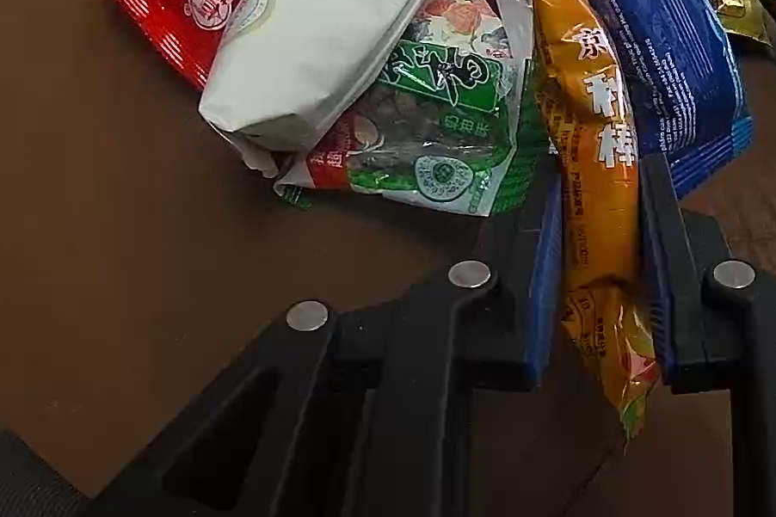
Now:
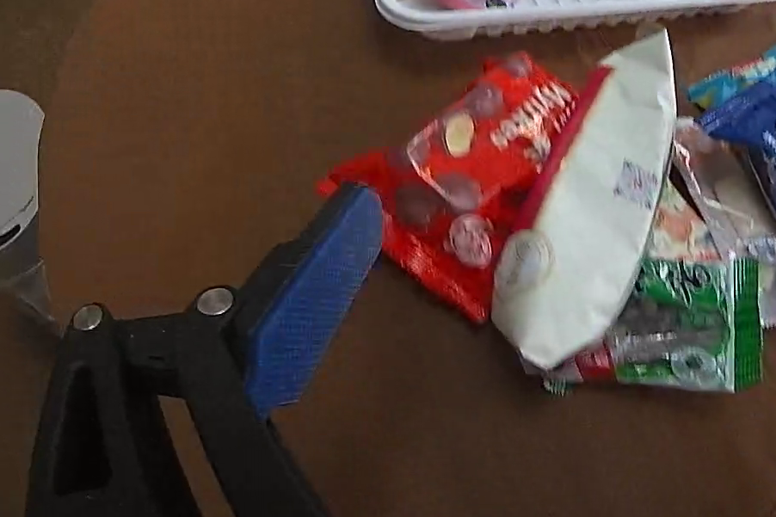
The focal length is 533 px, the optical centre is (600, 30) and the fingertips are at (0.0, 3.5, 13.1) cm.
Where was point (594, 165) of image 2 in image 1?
out of view
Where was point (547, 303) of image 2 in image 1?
[244, 58]
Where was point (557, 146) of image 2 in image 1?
out of view
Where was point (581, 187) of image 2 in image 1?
out of view
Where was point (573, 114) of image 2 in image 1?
out of view
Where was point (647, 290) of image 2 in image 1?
[401, 78]
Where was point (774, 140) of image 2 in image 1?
out of view
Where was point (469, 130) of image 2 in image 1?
out of view
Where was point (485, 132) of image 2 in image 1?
out of view
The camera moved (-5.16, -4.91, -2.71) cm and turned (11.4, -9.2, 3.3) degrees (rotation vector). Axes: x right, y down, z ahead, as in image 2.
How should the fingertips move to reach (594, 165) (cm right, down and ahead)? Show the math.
Match in image 1: out of view, so can't triangulate
Estimated depth ≈ 19.5 cm
Right of the camera ≈ -0.2 cm
Down from the camera ≈ 5.1 cm
From the fingertips = (right, down, depth) − fingertips = (-0.2, 5.1, 19.5) − (0.0, 3.5, 13.1) = (-0.2, 1.6, 6.4) cm
If I closed now, would that point be between the fingertips? no
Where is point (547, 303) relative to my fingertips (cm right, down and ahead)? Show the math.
Match in image 1: (244, 58)
Lens distortion: too large to triangulate
Estimated depth ≈ 14.8 cm
Right of the camera ≈ -1.6 cm
Down from the camera ≈ 8.4 cm
From the fingertips = (right, down, depth) − fingertips = (-1.6, 8.4, 14.8) − (0.0, 3.5, 13.1) = (-1.6, 4.9, 1.7) cm
If I closed now, would that point be between the fingertips? no
